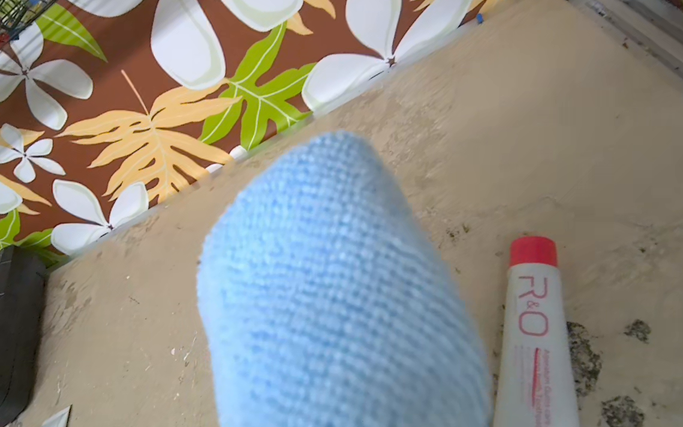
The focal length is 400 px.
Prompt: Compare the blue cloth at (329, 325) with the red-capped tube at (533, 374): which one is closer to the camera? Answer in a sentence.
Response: Out of the blue cloth at (329, 325) and the red-capped tube at (533, 374), closest to the camera is the blue cloth.

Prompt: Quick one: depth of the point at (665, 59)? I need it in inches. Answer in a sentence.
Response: The point at (665, 59) appears at a camera distance of 15.3 inches.

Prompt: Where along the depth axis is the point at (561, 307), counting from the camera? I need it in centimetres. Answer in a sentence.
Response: In camera coordinates, the point at (561, 307) has a depth of 27.8 centimetres.

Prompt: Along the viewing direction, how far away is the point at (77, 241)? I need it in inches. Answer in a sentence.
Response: The camera is separated from the point at (77, 241) by 25.2 inches.

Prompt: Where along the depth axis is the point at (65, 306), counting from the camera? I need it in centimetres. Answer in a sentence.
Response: The point at (65, 306) lies at roughly 54.2 centimetres from the camera.

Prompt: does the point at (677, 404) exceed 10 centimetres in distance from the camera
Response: Yes

